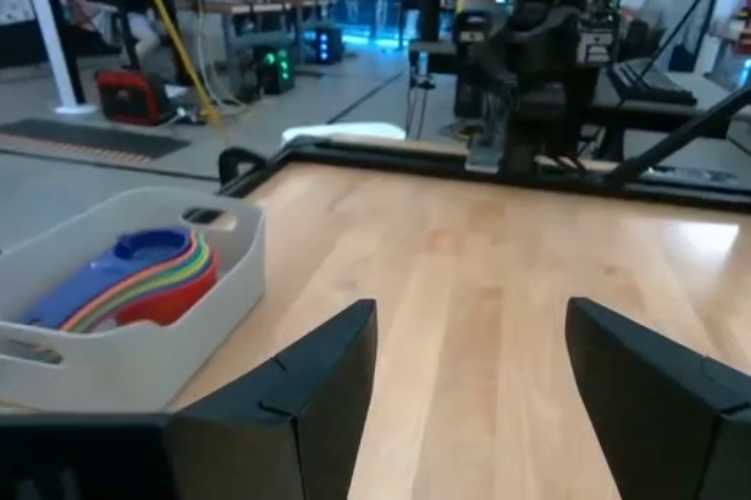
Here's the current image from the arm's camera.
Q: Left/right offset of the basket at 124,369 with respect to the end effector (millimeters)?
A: left 190
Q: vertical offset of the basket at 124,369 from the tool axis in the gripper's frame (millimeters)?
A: down 106
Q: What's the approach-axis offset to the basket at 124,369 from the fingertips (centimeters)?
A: 13.3
